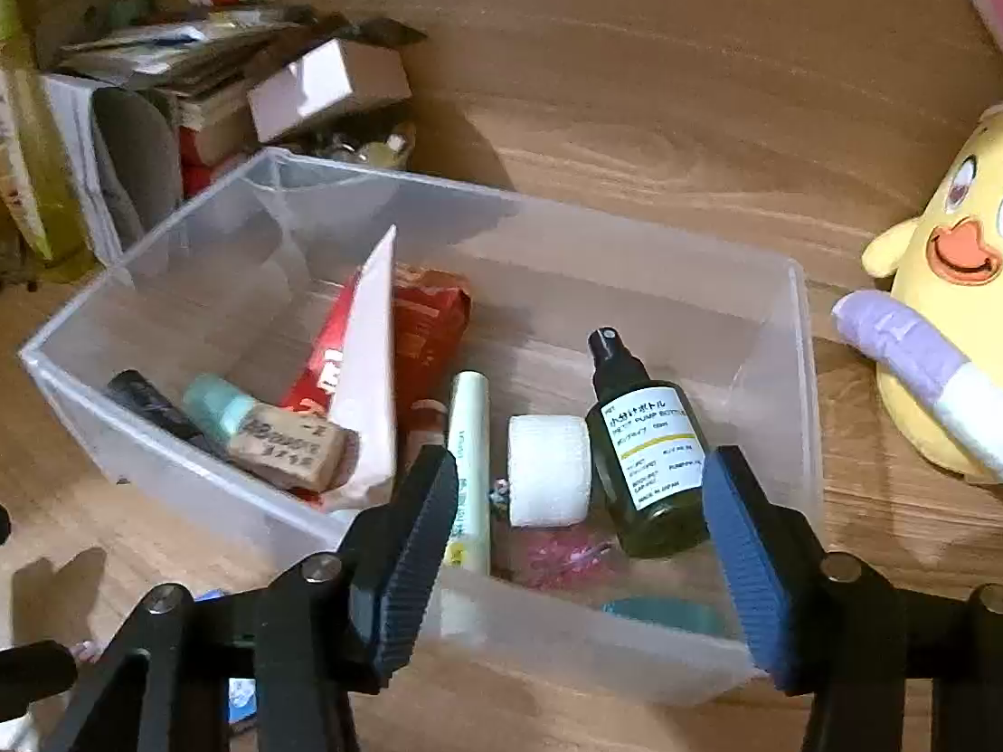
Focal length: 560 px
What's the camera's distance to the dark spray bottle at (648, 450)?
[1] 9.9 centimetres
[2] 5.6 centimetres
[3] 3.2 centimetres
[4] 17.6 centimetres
4
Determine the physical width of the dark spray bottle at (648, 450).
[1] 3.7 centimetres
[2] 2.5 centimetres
1
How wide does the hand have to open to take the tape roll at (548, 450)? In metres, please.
0.026 metres.
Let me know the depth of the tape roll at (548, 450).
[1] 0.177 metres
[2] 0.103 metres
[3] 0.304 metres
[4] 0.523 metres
1
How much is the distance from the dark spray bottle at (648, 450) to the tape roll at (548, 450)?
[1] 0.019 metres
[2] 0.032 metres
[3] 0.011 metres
2
